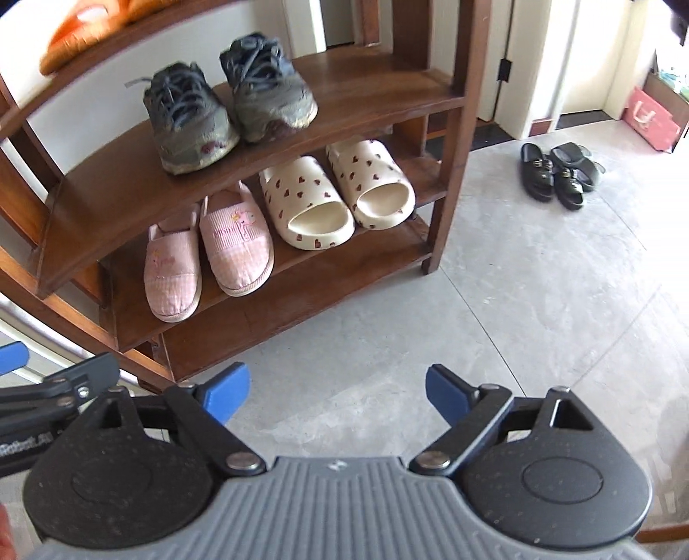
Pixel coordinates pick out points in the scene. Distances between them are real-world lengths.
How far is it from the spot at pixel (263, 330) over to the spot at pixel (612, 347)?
About 35.6 in
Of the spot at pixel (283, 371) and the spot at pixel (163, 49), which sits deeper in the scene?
The spot at pixel (283, 371)
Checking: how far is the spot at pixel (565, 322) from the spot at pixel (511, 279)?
About 7.5 in
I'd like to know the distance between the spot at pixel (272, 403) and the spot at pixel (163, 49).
About 31.1 in
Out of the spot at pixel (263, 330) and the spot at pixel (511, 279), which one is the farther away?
The spot at pixel (511, 279)
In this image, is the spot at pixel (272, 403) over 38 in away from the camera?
No
